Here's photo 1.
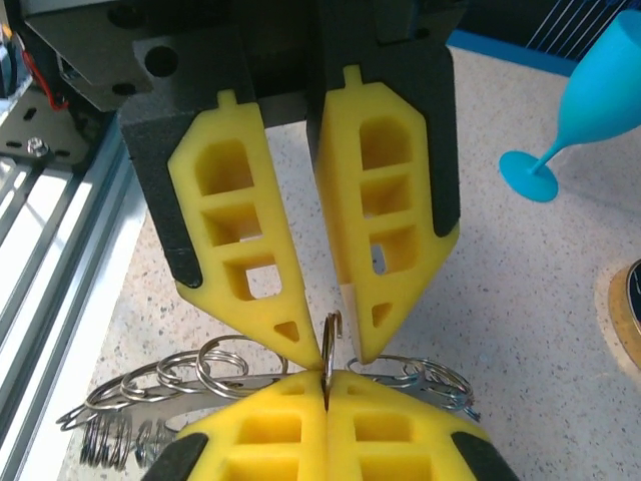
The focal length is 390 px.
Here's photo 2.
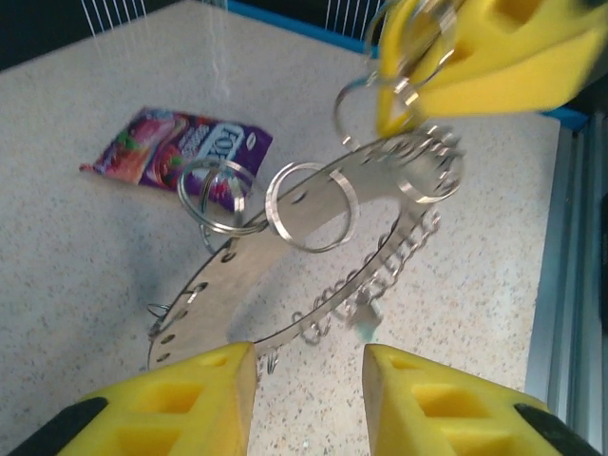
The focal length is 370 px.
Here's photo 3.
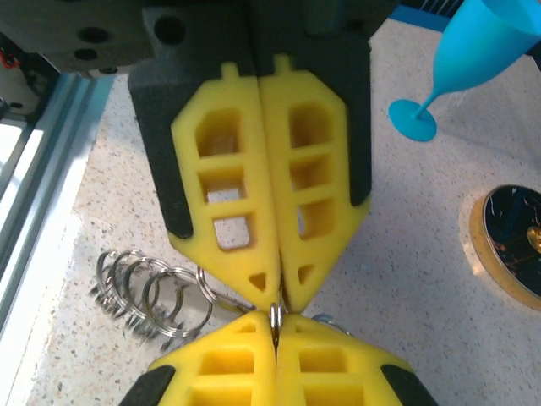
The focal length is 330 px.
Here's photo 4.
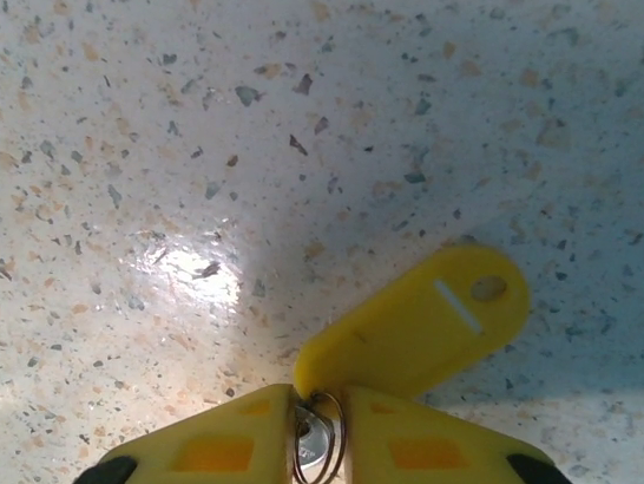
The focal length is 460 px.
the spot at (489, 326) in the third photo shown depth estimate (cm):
33.9
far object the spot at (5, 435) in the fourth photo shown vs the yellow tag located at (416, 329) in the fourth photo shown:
spot at (5, 435) in the fourth photo shown
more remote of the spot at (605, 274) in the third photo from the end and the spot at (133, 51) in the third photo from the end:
spot at (133, 51) in the third photo from the end
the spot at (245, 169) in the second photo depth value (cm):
37.5
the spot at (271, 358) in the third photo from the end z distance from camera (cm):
27.8
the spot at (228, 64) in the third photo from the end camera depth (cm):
56.7
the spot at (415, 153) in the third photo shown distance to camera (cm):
43.2
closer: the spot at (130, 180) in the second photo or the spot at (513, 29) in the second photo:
spot at (513, 29) in the second photo
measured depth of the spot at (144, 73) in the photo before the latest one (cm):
6.7
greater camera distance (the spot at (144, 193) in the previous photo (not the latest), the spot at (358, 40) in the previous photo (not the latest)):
spot at (144, 193) in the previous photo (not the latest)
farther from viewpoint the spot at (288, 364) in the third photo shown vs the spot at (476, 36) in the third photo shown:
spot at (476, 36) in the third photo shown
